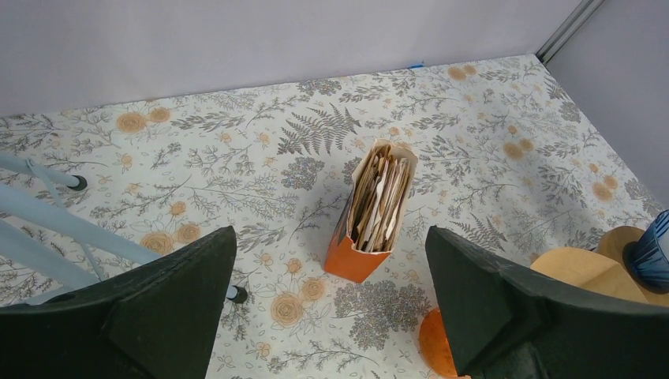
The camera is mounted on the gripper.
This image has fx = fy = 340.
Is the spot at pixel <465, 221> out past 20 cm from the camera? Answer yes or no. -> Yes
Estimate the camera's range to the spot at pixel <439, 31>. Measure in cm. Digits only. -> 64.1
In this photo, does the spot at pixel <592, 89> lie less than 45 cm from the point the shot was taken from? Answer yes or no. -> No
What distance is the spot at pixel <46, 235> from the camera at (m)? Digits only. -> 0.404
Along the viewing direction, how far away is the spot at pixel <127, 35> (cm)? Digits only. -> 43.5
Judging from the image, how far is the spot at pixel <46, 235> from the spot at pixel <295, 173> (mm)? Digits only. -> 319
